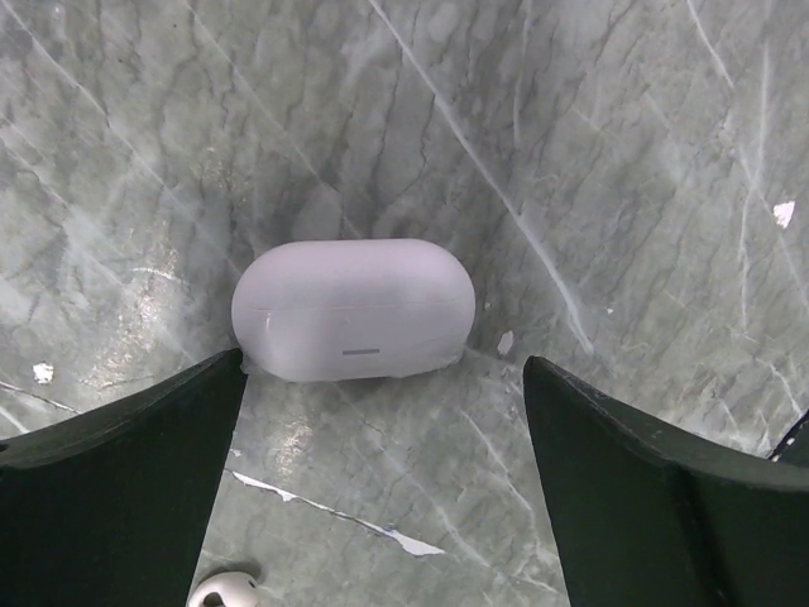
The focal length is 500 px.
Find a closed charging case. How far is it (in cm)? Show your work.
Position in the image: (355, 310)
Edge pixels: (231, 313), (474, 307)
Span in pixels = sqrt((474 - 231)^2 + (313 - 307)^2) = 243 px
True span ≈ 6.8 cm
Distance from the camera = focal length * true span / span in pixels = 500 * 6.8 / 243 = 14.0 cm
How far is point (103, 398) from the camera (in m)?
0.15
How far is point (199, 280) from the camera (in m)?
0.14
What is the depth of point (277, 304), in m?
0.13
